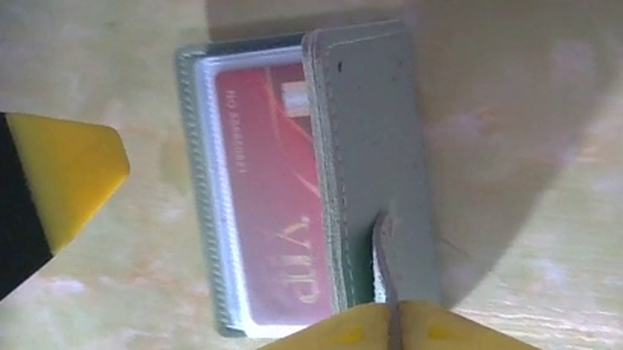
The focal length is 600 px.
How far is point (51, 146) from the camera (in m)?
0.143
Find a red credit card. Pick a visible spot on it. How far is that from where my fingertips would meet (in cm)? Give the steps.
Where the fingertips would meet: at (394, 333), depth ~ 9.3 cm
Red credit card: at (273, 169), depth ~ 19.3 cm
Ahead = object depth - fingertip depth = 19.3 - 9.3 = 10.0 cm
Right of the fingertips ~ -3.7 cm
Down from the fingertips ~ -1.4 cm
Distance = sqrt(ahead**2 + right**2 + down**2) = sqrt(10.0**2 + (-3.7)**2 + (-1.4)**2) = 10.8 cm
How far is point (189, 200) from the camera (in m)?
0.217
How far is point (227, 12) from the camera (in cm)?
20.3
